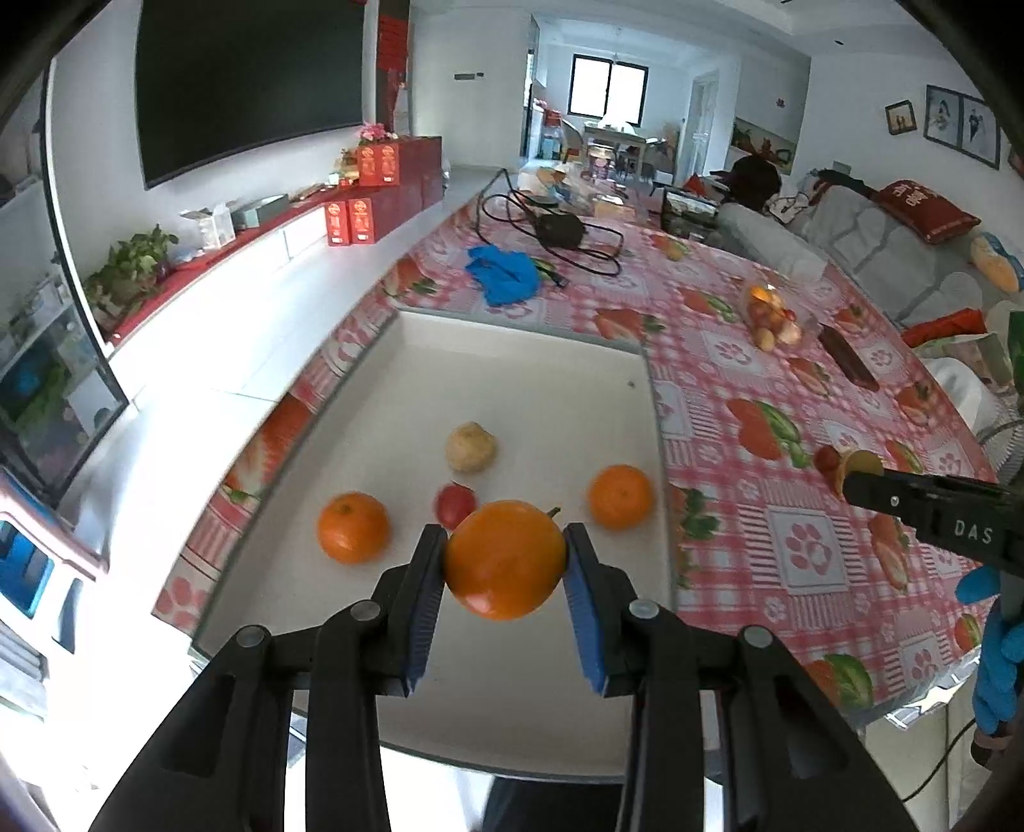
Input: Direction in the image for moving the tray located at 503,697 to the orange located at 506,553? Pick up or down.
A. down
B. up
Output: B
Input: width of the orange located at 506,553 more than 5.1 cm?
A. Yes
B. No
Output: B
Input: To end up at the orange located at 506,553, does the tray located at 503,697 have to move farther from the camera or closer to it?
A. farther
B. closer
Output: B
